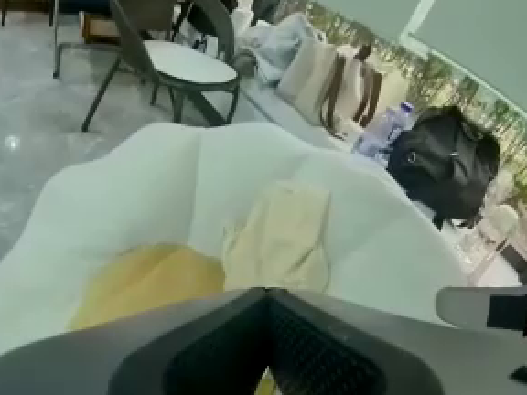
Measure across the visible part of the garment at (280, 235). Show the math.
Real span ≈ 18.9 cm
Endpoints: (228, 234), (325, 236)
Span in the image = √((325 - 228)² + (236 - 234)²) = 97 px
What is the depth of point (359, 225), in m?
0.50
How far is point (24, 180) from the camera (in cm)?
72.0
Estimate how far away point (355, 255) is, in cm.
48.2
